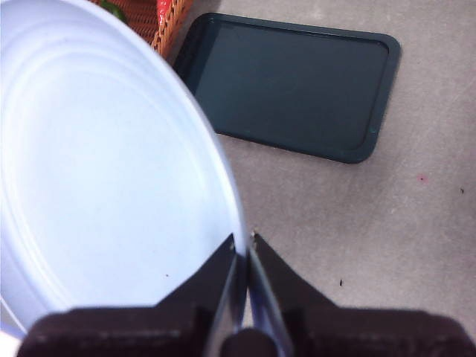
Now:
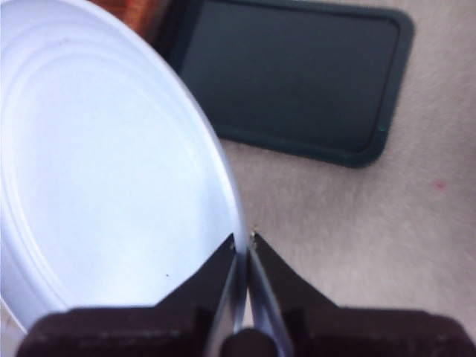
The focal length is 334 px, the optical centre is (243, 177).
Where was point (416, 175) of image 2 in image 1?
[402, 170]
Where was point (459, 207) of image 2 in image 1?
[438, 197]
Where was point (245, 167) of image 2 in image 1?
[255, 161]
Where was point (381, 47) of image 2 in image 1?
[373, 65]
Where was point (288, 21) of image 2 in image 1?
[294, 42]
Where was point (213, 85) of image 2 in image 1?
[228, 92]
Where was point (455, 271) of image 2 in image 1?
[435, 251]
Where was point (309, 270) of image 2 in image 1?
[309, 249]
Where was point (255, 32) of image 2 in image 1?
[266, 50]
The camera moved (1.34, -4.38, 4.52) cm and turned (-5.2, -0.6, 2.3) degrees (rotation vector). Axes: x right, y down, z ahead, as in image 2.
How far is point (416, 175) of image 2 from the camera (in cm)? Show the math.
Same point in image 1: (402, 170)
Lens distortion: small
With the camera's turn undone = (402, 170) rotated by (5.2, 0.6, -2.3) degrees = (406, 133)
Parallax in y = 133 - 175 = -42 px
Pixels from centre = 133 - 177 = -44 px
Depth = (focal length · move down - pixels from centre · move ahead) / parallax = (334 · (-4.38) - (-44) · 4.52) / (-42) = (-1462.92 - (-198.88)) / (-42) = -1264.04 / (-42) = 30.1 cm
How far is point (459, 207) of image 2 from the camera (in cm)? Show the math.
Same point in image 1: (438, 197)
Lens distortion: small
With the camera's turn undone = (438, 197) rotated by (5.2, 0.6, -2.3) degrees = (443, 159)
Parallax in y = 159 - 207 = -48 px
Pixels from centre = 159 - 177 = -18 px
Depth = (focal length · move down - pixels from centre · move ahead) / parallax = (334 · (-4.38) - (-18) · 4.52) / (-48) = (-1462.92 - (-81.36)) / (-48) = -1381.56 / (-48) = 28.8 cm
